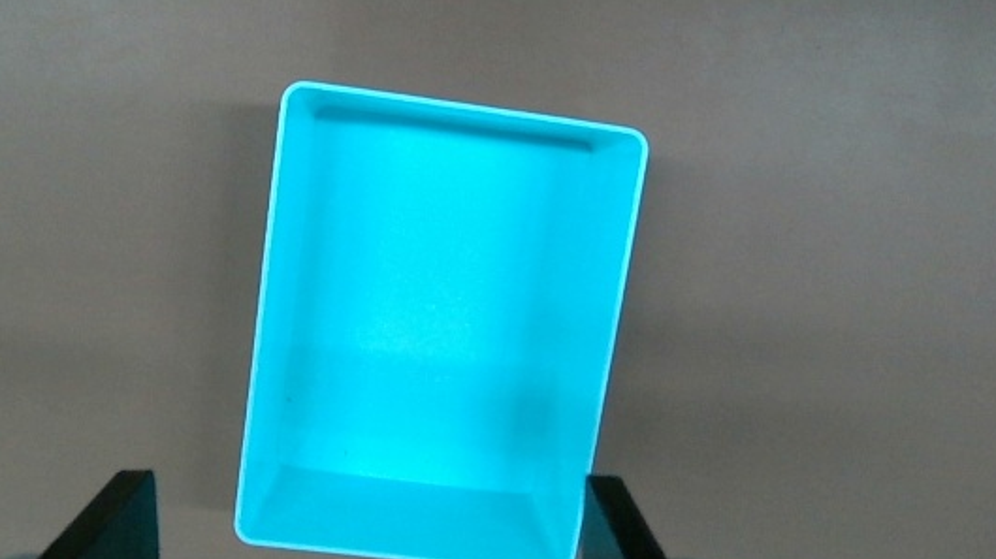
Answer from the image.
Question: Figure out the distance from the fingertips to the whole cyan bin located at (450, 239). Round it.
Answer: Approx. 42 centimetres

